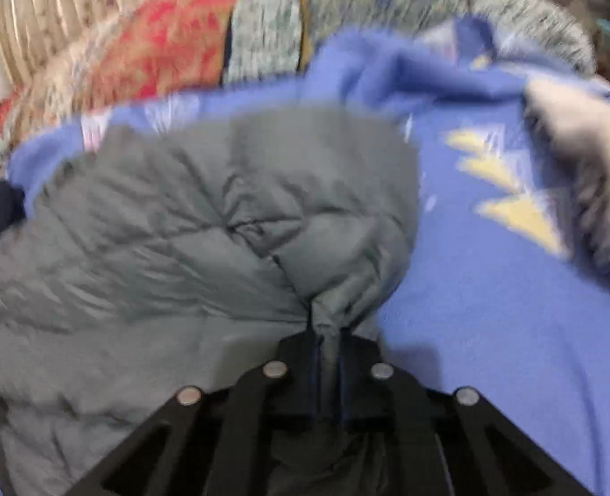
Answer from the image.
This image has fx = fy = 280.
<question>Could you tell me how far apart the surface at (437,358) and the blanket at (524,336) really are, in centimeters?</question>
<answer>approximately 5.1 centimetres</answer>
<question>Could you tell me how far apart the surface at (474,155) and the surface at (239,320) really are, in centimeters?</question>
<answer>approximately 20.5 centimetres</answer>
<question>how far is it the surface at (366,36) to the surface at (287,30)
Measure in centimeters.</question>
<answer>approximately 9.6 centimetres</answer>
